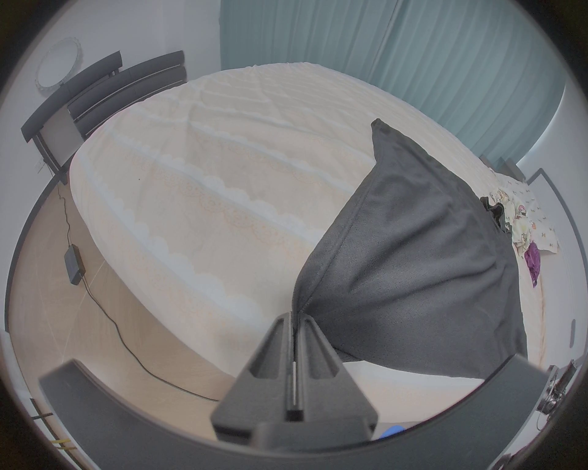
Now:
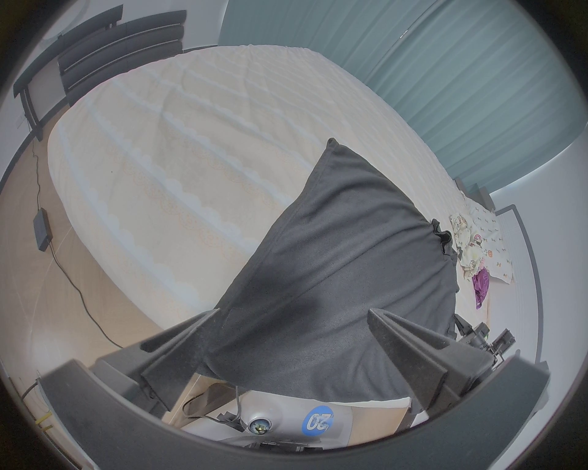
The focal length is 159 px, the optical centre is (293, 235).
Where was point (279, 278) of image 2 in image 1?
[363, 274]
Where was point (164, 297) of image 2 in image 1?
[211, 318]
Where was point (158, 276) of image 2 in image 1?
[202, 290]
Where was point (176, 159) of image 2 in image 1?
[213, 158]
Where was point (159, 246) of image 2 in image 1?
[201, 250]
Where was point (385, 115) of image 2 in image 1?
[399, 106]
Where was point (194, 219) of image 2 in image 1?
[243, 214]
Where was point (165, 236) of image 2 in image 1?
[208, 238]
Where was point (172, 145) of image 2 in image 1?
[205, 147]
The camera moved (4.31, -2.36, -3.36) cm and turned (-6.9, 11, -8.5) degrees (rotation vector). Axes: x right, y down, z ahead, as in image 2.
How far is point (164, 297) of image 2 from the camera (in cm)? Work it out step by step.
In image 1: (211, 318)
Lens distortion: too large to triangulate
Estimated depth ≈ 11.9 cm
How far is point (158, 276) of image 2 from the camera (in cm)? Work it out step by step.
In image 1: (202, 290)
Lens distortion: too large to triangulate
Estimated depth ≈ 12.2 cm
